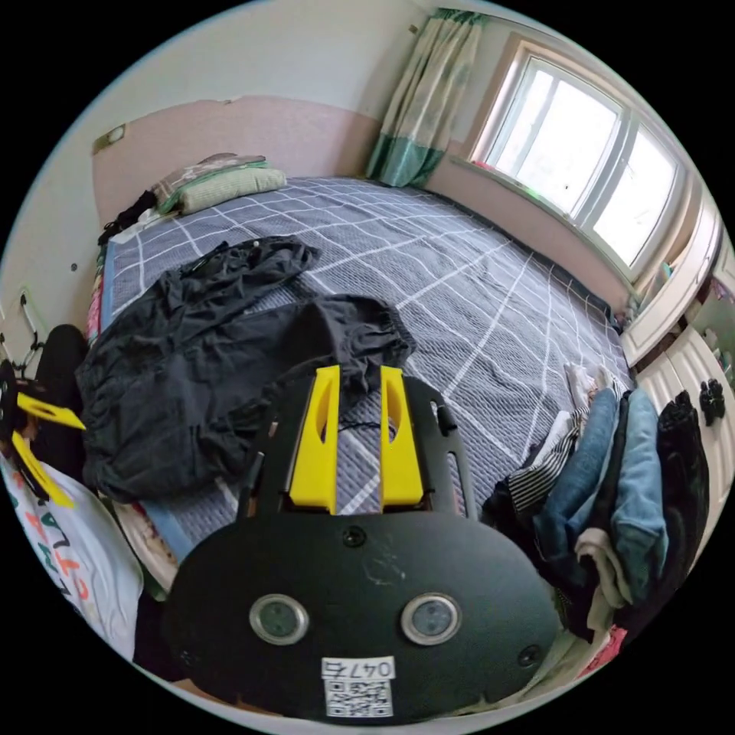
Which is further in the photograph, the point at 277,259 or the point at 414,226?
the point at 414,226

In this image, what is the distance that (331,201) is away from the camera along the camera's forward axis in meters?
0.722

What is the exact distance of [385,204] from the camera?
0.864 m

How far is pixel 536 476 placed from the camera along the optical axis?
0.192 meters

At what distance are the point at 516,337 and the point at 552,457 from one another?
0.369m

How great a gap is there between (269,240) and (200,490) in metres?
0.522

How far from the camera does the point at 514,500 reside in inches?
7.96

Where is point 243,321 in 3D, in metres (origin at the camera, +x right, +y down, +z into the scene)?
(-0.202, -0.081, 0.301)

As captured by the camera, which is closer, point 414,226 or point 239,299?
point 239,299

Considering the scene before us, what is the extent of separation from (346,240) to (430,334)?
14.41 inches

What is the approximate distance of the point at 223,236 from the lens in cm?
43.1

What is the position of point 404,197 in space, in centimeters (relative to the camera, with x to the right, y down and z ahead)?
(21.5, -110.6, 108.4)

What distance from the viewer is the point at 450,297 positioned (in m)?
0.496

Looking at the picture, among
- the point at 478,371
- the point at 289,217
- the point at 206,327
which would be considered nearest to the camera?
the point at 206,327

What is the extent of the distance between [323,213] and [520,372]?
0.769m

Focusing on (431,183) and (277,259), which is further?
(431,183)

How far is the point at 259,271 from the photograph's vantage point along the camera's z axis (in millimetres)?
354

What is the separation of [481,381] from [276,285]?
0.419m

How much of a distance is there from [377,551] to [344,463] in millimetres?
212

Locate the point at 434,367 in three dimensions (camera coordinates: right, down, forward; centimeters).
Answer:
(10.8, -1.0, 35.3)

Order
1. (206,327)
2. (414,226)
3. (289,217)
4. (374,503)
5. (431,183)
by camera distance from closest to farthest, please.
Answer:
(374,503) → (206,327) → (289,217) → (414,226) → (431,183)

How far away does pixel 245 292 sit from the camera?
0.335 metres

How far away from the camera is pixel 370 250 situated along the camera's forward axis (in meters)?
0.518
